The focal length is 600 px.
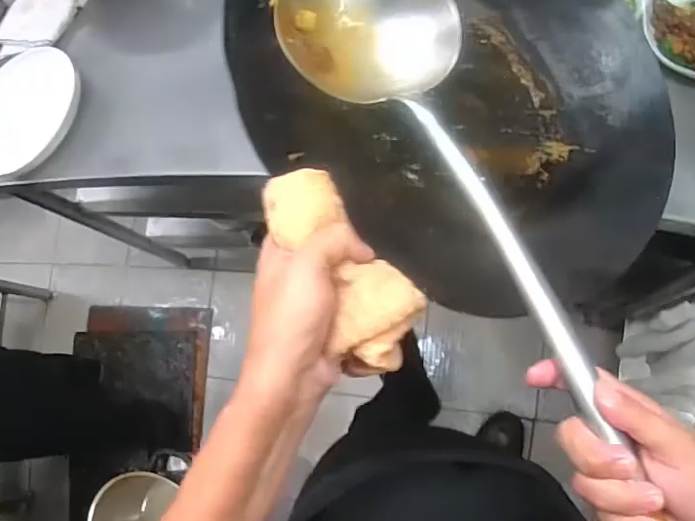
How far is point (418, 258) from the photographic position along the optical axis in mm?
510

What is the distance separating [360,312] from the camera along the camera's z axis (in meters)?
0.36

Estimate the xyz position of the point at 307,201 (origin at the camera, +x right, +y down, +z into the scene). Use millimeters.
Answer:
(-26, -39, 393)

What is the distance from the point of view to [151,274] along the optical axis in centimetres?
180.4

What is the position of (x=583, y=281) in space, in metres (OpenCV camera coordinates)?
(0.225, 0.013, 0.546)

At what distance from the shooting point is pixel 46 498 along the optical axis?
174.2cm

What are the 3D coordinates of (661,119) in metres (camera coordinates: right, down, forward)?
(0.331, -0.168, 0.572)

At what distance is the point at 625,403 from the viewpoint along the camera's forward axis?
31.0cm

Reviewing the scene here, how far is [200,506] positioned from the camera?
33.9 cm

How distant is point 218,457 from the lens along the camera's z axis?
13.49 inches

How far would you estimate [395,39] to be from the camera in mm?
455

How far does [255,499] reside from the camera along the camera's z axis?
356mm
